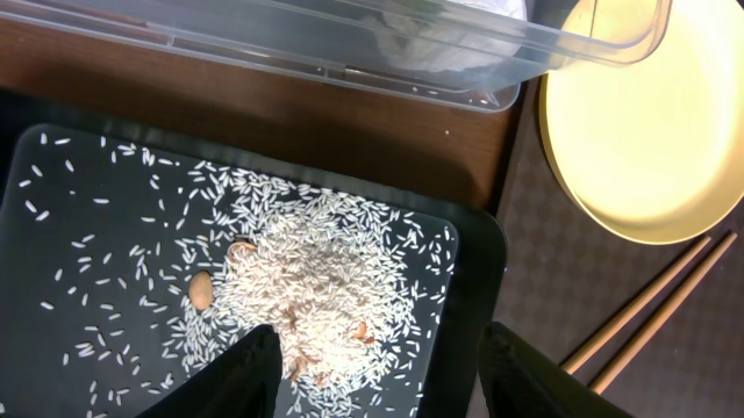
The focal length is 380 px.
Before approaching the black tray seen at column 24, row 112, the arm must first move 16 centimetres to the left and 4 centimetres up.
For the fingertips to be even with the black tray, the arm must advance 11 centimetres.
